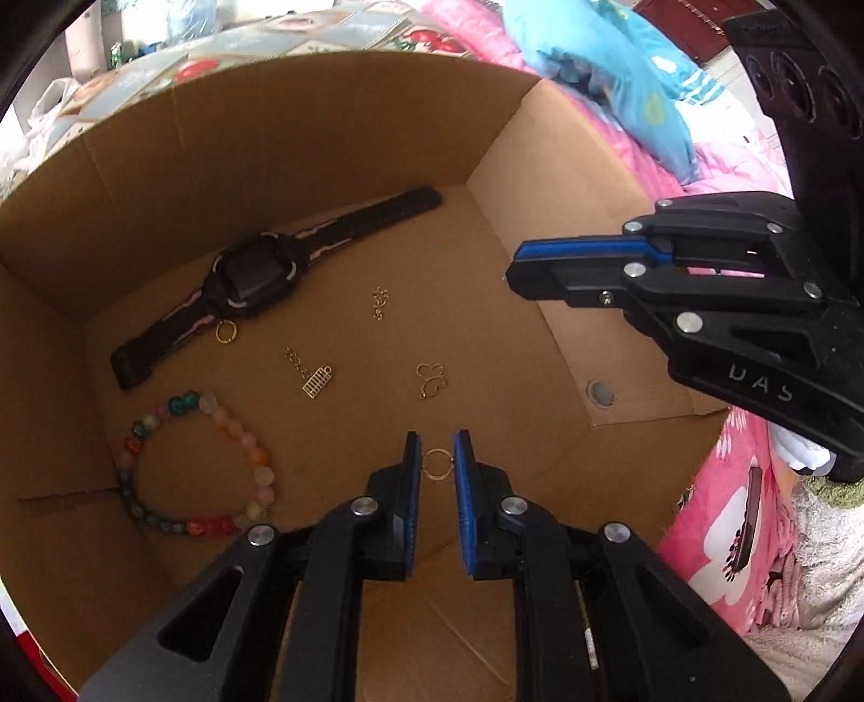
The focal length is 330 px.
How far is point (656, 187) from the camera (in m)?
0.303
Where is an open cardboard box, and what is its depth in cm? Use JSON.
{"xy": [335, 129], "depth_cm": 11.6}
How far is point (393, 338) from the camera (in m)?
0.174
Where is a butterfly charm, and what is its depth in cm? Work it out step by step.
Pixel: (430, 378)
Edge pixels: (429, 364), (434, 396)
Span in pixels = √((434 − 429)² + (396 − 364)²) = 32 px
True span ≈ 1.7 cm
Distance from the camera = focal length × true span ÷ span in pixels = 330 × 1.7 ÷ 32 = 17.5 cm
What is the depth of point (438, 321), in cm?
18.5
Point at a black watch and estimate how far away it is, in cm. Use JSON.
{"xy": [254, 280], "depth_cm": 14.1}
